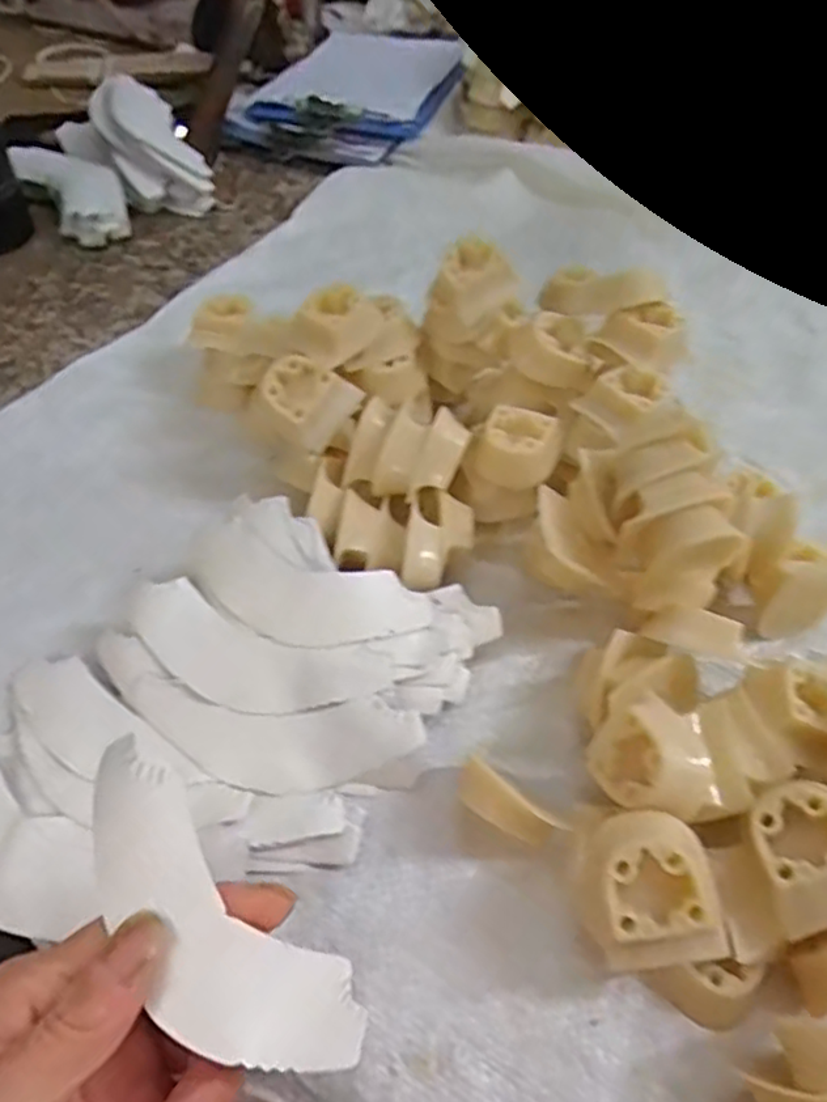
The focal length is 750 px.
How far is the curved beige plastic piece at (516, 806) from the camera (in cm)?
30.0
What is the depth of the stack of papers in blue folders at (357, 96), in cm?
66.5
